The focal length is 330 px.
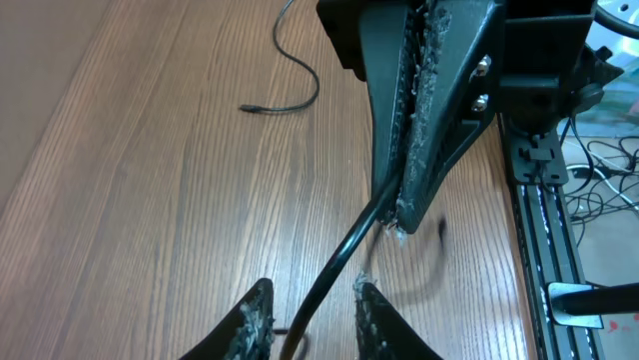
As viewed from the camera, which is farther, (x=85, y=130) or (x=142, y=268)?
(x=85, y=130)

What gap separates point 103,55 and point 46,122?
16.2 cm

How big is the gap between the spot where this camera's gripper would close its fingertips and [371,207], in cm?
3.3

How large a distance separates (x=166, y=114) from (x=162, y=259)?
246 mm

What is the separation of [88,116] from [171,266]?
1.057 ft

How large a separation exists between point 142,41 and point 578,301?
79.0 centimetres

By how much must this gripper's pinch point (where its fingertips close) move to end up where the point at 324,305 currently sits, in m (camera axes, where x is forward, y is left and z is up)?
(0.311, -0.007, -0.123)

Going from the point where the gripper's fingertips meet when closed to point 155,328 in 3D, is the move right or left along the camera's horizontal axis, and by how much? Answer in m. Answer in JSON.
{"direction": "left", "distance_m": 0.208}

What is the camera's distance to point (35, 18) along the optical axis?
0.527 meters

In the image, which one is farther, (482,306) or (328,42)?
(328,42)

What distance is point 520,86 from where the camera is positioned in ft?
0.446

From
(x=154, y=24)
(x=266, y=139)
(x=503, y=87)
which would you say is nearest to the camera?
(x=503, y=87)

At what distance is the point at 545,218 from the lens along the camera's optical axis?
1.382 feet

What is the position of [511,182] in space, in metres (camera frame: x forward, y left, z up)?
(0.448, -0.265, -0.003)

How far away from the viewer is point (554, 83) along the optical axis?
0.131m

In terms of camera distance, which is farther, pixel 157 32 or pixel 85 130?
pixel 157 32

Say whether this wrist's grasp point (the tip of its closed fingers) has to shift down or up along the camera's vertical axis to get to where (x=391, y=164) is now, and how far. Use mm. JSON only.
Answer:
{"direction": "up", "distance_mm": 39}

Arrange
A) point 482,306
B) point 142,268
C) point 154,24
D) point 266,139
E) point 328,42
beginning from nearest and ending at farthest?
point 482,306 < point 142,268 < point 266,139 < point 328,42 < point 154,24

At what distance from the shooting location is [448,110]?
0.106 m

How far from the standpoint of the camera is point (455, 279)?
411 mm

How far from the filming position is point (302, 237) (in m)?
0.444

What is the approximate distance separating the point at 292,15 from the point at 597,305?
2.083 feet

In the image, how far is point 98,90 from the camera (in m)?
0.577

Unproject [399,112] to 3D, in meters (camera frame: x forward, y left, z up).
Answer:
(0.113, -0.028, 0.024)

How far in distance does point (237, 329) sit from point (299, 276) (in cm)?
37.1

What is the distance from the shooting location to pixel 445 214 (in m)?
0.446

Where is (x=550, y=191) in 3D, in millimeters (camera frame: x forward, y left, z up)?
(429, -307, -15)
